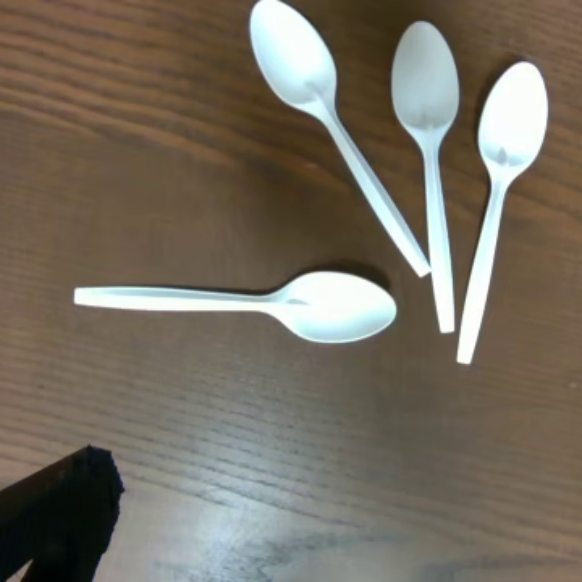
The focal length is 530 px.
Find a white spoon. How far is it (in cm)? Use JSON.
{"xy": [333, 307], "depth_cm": 28.1}
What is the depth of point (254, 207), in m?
0.286
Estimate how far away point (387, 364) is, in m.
0.292
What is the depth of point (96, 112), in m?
0.279
